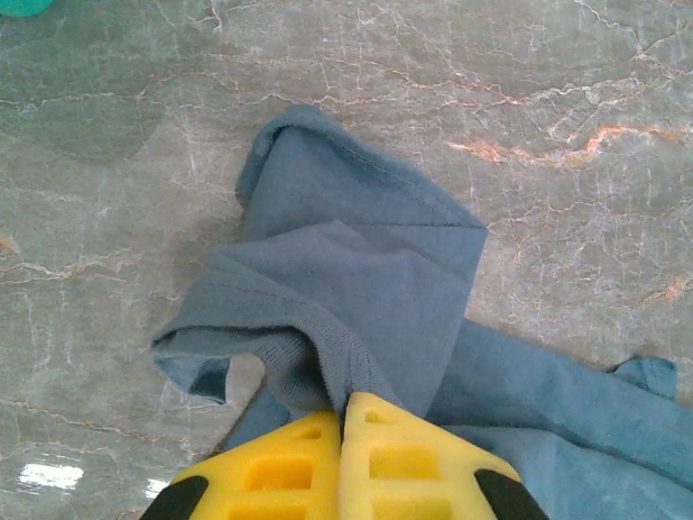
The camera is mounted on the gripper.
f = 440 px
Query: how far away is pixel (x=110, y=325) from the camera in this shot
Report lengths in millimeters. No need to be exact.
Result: 189
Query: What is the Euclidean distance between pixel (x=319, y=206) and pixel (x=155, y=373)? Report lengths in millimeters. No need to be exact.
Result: 106
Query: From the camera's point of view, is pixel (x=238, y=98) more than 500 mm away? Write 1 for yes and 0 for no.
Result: 0
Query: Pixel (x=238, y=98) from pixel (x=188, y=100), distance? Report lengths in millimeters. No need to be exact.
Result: 22
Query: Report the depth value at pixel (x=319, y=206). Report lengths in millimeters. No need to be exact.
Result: 209
